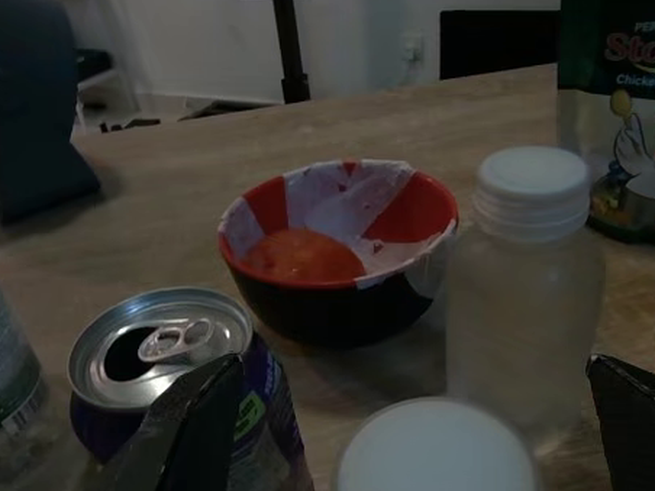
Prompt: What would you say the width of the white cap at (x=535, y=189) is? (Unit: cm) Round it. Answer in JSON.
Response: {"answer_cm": 4}

